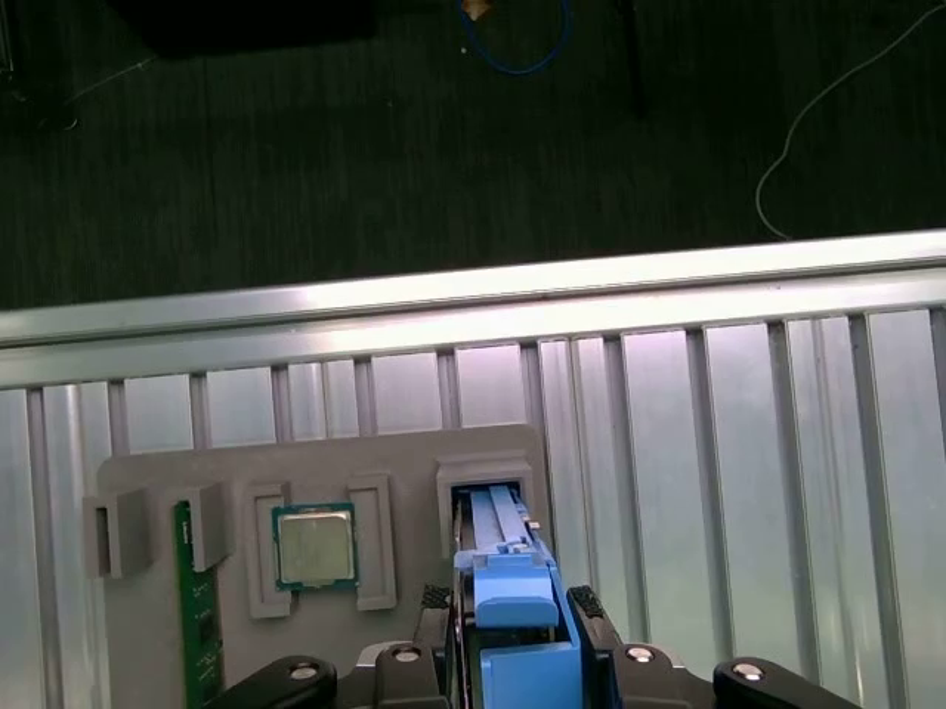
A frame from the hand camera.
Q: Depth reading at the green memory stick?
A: 247 millimetres
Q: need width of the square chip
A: 36 millimetres
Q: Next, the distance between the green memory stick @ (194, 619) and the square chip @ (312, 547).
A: 57 millimetres
